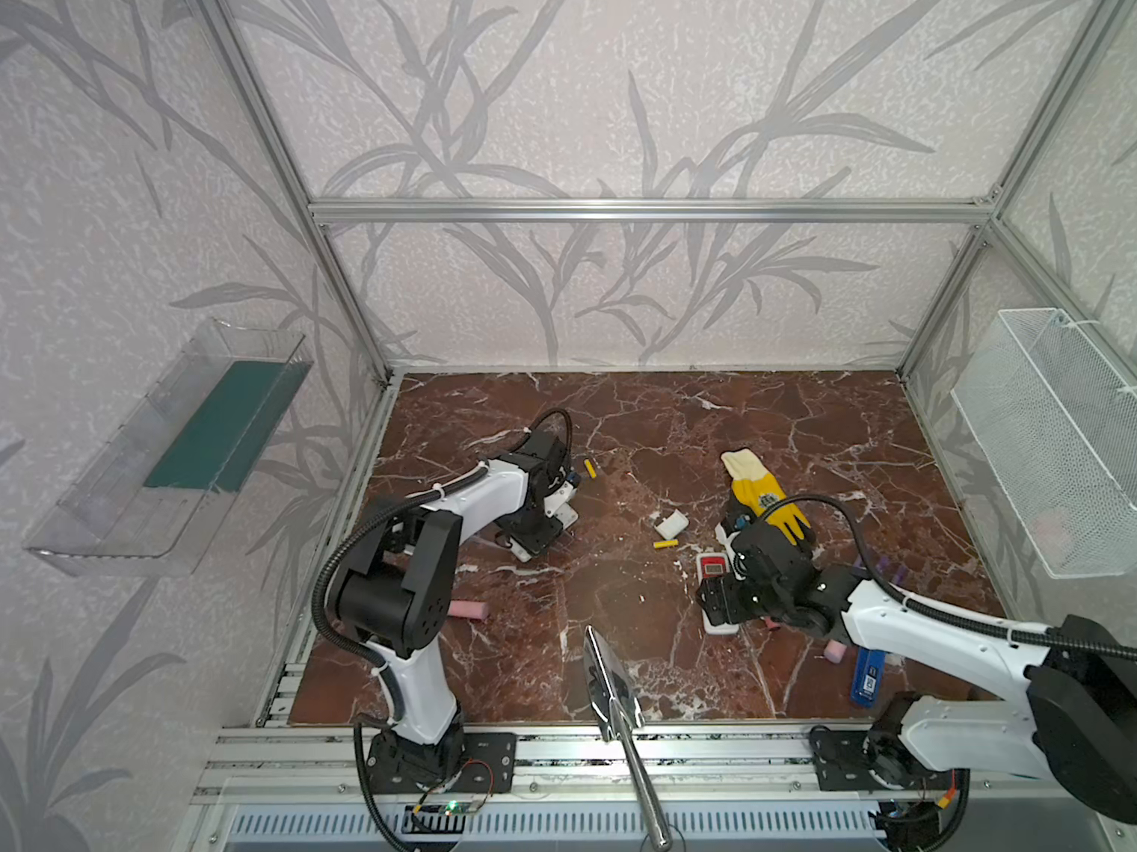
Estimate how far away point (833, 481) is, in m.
1.070
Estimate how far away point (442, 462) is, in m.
1.096
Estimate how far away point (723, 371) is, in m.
1.250
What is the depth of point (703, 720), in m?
0.798
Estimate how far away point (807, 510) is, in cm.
101.8
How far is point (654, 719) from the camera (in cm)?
80.1
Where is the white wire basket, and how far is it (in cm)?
(1061, 473), 81.8 cm
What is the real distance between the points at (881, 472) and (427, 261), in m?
0.981
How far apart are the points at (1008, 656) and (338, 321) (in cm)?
117.9
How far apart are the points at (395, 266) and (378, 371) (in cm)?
27.5
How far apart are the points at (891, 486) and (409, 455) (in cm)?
94.6
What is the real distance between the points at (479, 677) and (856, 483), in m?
0.756
